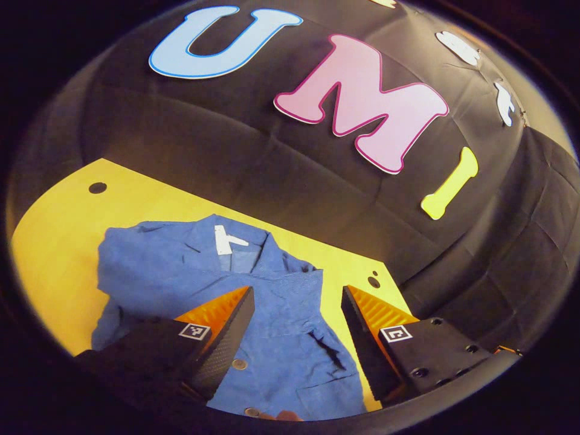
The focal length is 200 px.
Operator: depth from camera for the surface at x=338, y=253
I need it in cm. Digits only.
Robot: 59.9
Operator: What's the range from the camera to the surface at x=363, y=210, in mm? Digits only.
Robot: 522
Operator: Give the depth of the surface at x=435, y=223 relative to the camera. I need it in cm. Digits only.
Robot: 55.6
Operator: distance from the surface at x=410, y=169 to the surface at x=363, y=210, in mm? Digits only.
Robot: 191
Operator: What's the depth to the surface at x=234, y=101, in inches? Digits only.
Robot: 13.3
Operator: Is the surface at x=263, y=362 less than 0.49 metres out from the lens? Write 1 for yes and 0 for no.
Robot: 1
